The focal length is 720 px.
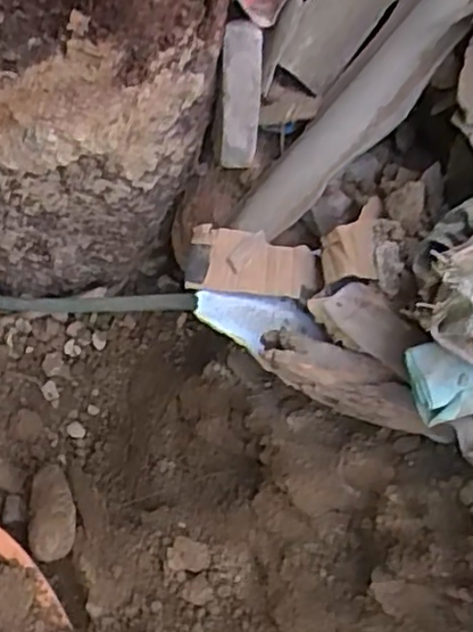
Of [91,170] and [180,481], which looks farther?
[180,481]

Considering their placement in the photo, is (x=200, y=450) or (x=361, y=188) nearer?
(x=361, y=188)

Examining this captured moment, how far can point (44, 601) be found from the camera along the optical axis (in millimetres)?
808

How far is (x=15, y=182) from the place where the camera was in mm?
731

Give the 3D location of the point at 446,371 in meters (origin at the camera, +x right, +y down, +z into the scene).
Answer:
(0.156, 0.046, 0.583)

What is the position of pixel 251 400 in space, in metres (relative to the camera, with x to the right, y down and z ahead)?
(0.014, 0.095, 0.797)

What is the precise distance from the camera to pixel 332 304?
2.170ft

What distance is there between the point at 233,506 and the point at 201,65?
0.451 meters

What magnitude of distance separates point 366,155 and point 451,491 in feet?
1.116

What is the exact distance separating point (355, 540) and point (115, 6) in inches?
20.18

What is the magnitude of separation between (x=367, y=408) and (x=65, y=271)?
18.16 inches

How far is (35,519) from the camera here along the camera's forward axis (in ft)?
2.760

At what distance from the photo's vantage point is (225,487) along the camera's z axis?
2.681ft

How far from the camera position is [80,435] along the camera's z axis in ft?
3.214

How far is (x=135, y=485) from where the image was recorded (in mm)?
901

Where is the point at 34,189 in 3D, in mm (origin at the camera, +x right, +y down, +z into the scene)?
(-215, -131, 765)

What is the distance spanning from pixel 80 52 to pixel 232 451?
0.441 metres

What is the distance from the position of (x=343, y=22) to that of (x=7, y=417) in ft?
2.053

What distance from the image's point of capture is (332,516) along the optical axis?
718mm

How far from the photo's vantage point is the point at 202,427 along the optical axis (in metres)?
0.849
